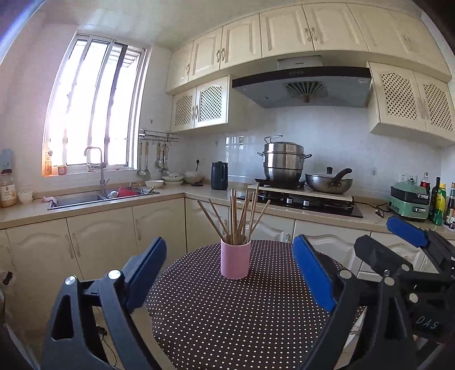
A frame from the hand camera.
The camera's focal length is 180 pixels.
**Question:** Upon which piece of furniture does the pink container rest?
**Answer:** The pink container rests on the dark table with the dotted surface.

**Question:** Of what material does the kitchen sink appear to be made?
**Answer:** Stainless steel or similar metal

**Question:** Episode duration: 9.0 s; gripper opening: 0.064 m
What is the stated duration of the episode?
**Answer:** The stated duration of the episode is 9.0 s.

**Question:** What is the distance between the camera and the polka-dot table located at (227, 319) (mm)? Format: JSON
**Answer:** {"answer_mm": 294}

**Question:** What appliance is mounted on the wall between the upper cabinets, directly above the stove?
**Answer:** A range hood

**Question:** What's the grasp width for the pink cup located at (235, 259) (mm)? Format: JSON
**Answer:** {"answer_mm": 78}

